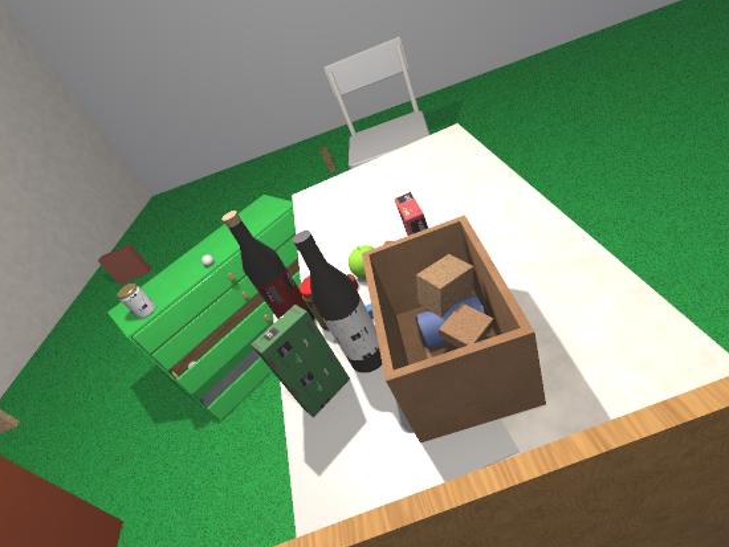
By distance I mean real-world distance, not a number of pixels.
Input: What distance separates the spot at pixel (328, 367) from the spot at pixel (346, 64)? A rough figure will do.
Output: 1976 mm.
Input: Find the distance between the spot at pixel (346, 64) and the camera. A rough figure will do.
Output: 2272 mm.
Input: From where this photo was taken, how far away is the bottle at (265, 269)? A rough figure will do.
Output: 847 mm.
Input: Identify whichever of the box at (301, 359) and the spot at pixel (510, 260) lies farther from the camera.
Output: The spot at pixel (510, 260).
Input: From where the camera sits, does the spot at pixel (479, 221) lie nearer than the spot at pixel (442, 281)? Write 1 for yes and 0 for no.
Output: 0
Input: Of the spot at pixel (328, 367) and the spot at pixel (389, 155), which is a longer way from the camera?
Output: The spot at pixel (389, 155).
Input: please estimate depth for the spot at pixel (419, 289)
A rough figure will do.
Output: 758 mm.
